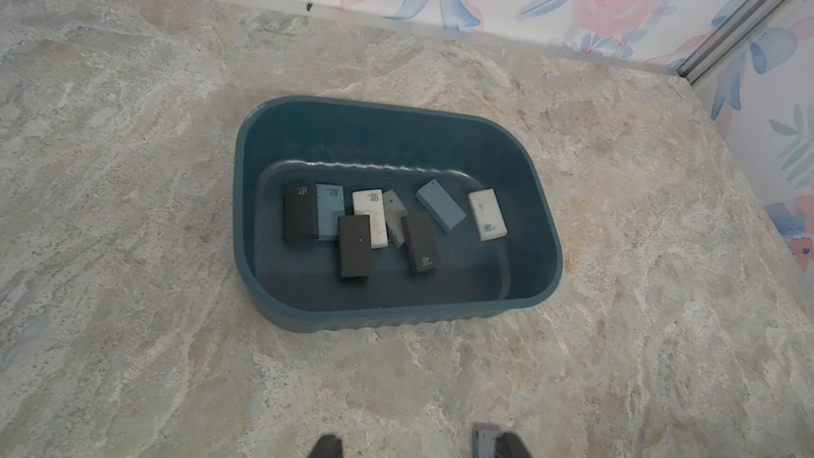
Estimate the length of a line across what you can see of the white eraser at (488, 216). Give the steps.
Physical span ≈ 4.5 cm
Endpoints: (480, 190), (495, 238)
Apparent span = √((495 - 480)² + (238 - 190)²) = 50 px
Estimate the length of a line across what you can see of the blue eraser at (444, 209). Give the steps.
Physical span ≈ 4.5 cm
Endpoints: (423, 186), (457, 224)
Apparent span = √((457 - 423)² + (224 - 186)²) = 51 px
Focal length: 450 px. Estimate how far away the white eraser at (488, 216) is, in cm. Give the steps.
Depth = focal length · physical span / apparent span = 450 · 4.5 / 50 = 40.5 cm
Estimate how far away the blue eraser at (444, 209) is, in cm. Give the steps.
Depth = focal length · physical span / apparent span = 450 · 4.5 / 51 = 39.7 cm
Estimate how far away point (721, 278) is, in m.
0.517
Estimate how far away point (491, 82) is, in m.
0.537
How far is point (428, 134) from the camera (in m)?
0.396
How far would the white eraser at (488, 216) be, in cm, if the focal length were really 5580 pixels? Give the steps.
Depth = focal length · physical span / apparent span = 5580 · 4.5 / 50 = 502.2 cm
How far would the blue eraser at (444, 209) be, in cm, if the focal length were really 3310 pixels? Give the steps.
Depth = focal length · physical span / apparent span = 3310 · 4.5 / 51 = 292.1 cm
